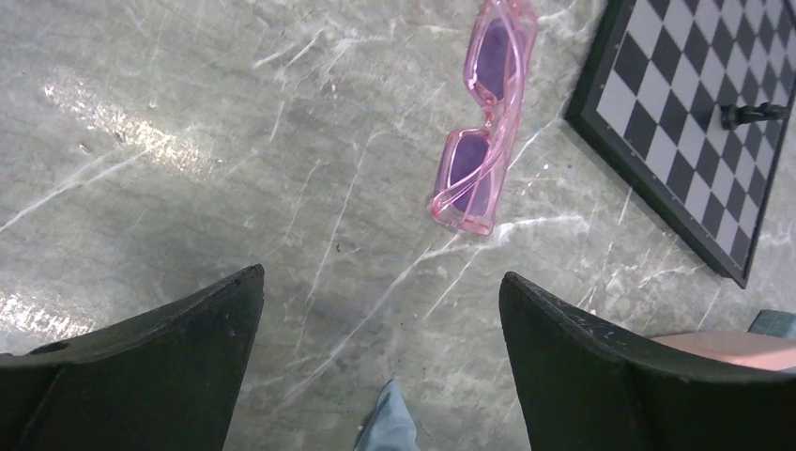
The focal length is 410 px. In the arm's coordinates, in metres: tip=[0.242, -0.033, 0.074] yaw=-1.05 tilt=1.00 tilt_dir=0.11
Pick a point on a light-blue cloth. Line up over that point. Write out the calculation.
Light-blue cloth: at (388, 432)
Where the gripper would land: (315, 261)
Offset right in the image: about 0.037 m
Offset up in the image: about -0.092 m
Image right, in the arm's axes = (cos(yaw), sin(yaw)) = (cos(-1.05), sin(-1.05)) = (0.498, -0.867)
Image up, in the arm's axes = (-sin(yaw), cos(yaw)) = (0.867, 0.498)
Move = offset right * image right + offset up * image up = 0.037 * (0.498, -0.867) + (-0.092) * (0.867, 0.498) = (-0.061, -0.078) m
Target = tip + move = (0.242, -0.033) + (-0.061, -0.078) = (0.181, -0.111) m
Distance to move = sqrt((-0.061)^2 + (-0.078)^2) = 0.099 m
Lined up before the move (within 0.02 m)? 0.099 >= 0.02, so no
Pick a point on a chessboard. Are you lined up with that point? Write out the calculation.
Chessboard: at (689, 56)
Where the gripper would land: (315, 261)
Offset right in the image: about 0.317 m
Offset up in the image: about 0.167 m
Image right, in the arm's axes = (cos(yaw), sin(yaw)) = (cos(-1.05), sin(-1.05)) = (0.498, -0.867)
Image up, in the arm's axes = (-sin(yaw), cos(yaw)) = (0.867, 0.498)
Move = offset right * image right + offset up * image up = 0.317 * (0.498, -0.867) + 0.167 * (0.867, 0.498) = (0.303, -0.192) m
Target = tip + move = (0.242, -0.033) + (0.303, -0.192) = (0.545, -0.225) m
Distance to move = sqrt(0.303^2 + (-0.192)^2) = 0.359 m
Lined up (within 0.02 m)? 0.359 >= 0.02, so no
